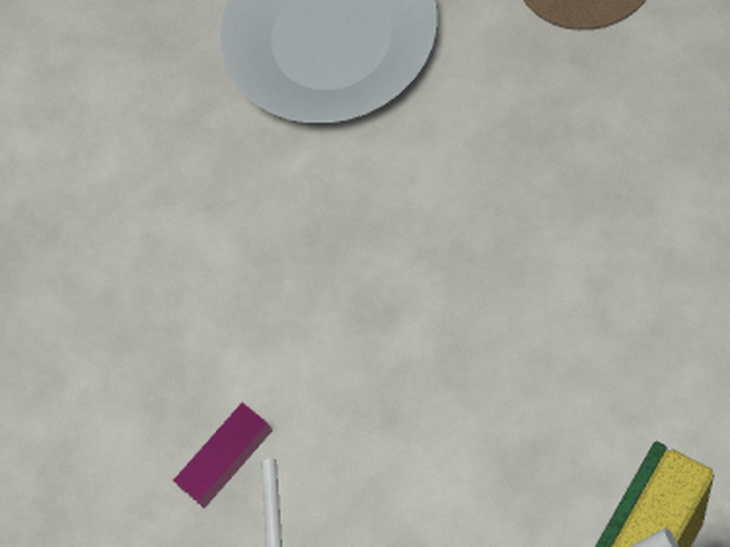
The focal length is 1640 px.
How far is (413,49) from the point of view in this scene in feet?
3.535

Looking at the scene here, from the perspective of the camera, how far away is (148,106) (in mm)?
1106

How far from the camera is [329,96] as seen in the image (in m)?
1.080

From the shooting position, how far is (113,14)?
44.79 inches

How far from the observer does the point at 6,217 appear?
108.8cm

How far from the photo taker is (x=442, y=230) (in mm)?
1041

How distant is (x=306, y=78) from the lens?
1.092 metres

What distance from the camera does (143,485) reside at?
3.291 ft
